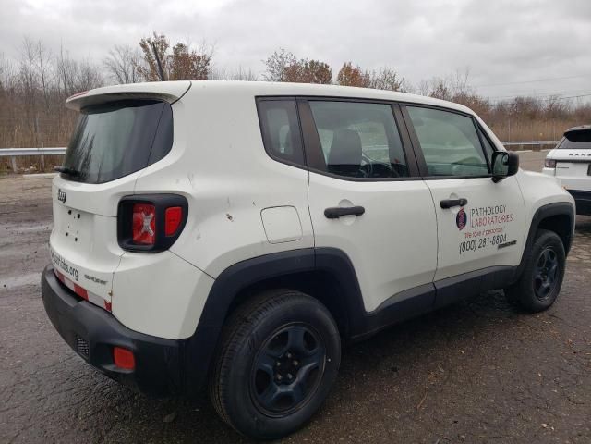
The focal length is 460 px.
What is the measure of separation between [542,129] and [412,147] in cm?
4015

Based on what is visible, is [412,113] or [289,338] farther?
[412,113]

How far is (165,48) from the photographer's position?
18766 millimetres

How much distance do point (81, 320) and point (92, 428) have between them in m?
0.72

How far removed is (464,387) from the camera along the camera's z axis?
9.41 feet

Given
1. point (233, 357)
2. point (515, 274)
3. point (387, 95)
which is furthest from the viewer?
point (515, 274)

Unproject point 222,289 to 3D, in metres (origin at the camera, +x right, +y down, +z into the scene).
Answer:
(-0.33, 0.30, 2.09)

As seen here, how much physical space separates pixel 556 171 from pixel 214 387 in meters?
6.84

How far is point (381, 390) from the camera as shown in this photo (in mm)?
2840

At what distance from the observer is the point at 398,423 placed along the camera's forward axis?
252cm

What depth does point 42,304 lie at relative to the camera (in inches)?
163

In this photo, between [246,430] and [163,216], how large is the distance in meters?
1.13

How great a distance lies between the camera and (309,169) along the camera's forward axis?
2.46 metres

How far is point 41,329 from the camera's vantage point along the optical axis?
3.69 metres

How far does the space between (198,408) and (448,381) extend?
5.15 ft

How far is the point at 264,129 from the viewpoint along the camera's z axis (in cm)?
238

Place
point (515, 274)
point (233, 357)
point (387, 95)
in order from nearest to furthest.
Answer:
point (233, 357) < point (387, 95) < point (515, 274)

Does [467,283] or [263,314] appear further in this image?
[467,283]

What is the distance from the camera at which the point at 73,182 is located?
2.50 metres

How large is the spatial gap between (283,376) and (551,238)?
9.29 ft

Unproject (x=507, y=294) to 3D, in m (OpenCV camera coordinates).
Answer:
(1.83, 0.63, 3.96)

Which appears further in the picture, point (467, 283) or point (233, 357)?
point (467, 283)

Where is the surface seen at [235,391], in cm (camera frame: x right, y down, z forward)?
(-29, 80, 217)
